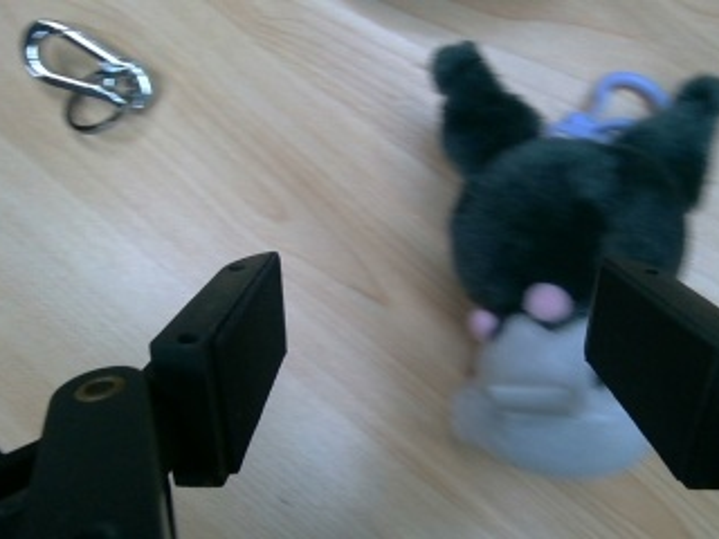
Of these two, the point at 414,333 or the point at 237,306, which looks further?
the point at 414,333

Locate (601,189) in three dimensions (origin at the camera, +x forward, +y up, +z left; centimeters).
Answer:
(12.6, 2.1, -6.5)

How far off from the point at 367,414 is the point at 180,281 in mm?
86

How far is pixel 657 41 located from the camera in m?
0.173

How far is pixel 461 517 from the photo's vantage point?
0.557 ft

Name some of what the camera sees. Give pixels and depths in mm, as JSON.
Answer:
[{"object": "dark plush toy", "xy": [562, 241], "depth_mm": 127}, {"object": "table", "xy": [259, 169], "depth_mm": 190}]

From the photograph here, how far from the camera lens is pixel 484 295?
0.462 feet

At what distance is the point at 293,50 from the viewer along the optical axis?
0.192 m

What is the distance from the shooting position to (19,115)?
0.671 ft

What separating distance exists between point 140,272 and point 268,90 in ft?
0.280

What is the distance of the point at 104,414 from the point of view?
2.49 inches

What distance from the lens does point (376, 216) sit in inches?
7.20

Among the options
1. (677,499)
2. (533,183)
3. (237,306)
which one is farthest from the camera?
(677,499)

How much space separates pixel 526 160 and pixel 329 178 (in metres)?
0.078

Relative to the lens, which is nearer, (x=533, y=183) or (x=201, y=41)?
(x=533, y=183)

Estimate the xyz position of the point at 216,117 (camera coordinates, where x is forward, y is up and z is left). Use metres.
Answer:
(0.194, 0.059, 0.055)

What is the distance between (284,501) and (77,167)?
15.1 centimetres

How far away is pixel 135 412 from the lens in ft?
0.208
